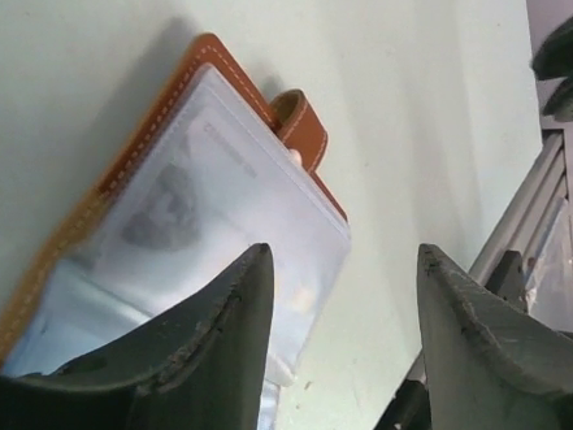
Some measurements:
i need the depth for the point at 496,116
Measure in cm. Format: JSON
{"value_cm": 40}
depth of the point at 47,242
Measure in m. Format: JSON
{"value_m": 0.14}
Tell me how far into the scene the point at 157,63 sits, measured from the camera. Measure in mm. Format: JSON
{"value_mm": 162}
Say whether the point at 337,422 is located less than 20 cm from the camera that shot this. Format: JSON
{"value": false}
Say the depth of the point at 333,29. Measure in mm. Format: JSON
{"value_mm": 229}
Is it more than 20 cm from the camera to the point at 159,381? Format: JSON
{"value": false}
